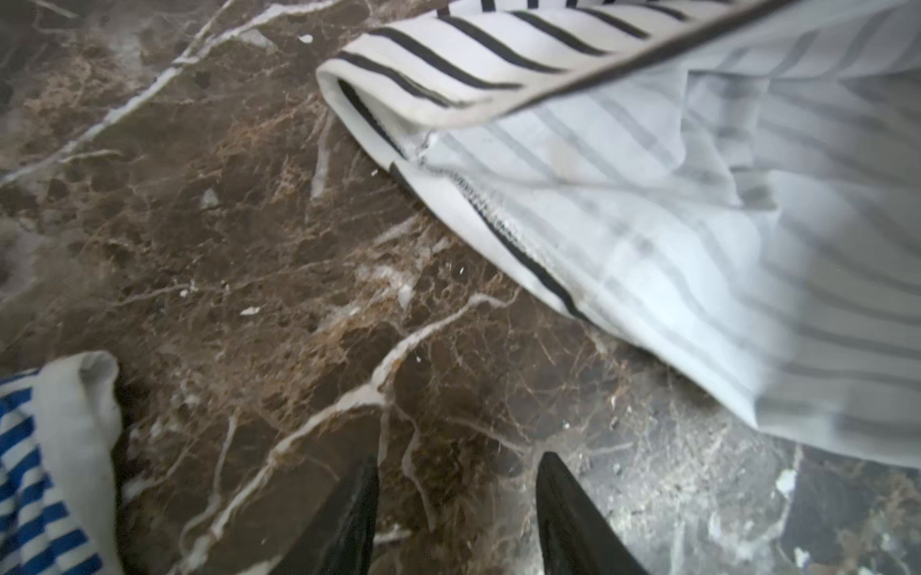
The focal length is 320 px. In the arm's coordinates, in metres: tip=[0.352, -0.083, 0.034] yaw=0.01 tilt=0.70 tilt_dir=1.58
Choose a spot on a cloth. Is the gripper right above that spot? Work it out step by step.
Cloth: at (669, 154)
Going straight down, the gripper lands at: (456, 448)
Offset right in the image ≈ 0.083 m
Offset up in the image ≈ 0.103 m
Image right, in the arm's axes = (cos(yaw), sin(yaw)) = (cos(0.01), sin(0.01)) = (1.000, 0.010)
Image up, in the arm's axes = (-sin(yaw), cos(yaw)) = (-0.010, 1.000)
Move = offset right × image right + offset up × image up = 0.083 × (1.000, 0.010) + 0.103 × (-0.010, 1.000) = (0.082, 0.104) m
New position = tip + move = (0.352, -0.083) + (0.082, 0.104) = (0.434, 0.021) m
Length of the move = √(0.082² + 0.104²) = 0.132 m
Lined up (within 0.02 m)? 0.132 ≥ 0.02, so no
